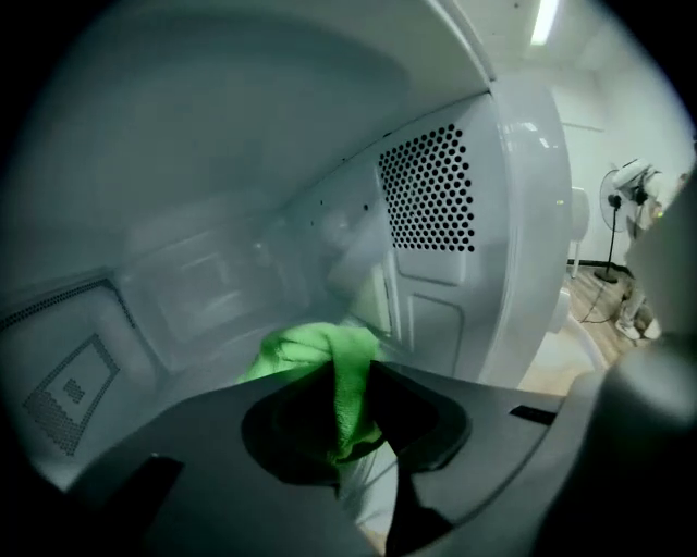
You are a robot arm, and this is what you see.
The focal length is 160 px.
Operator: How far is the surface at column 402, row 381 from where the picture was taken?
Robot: about 82 millimetres
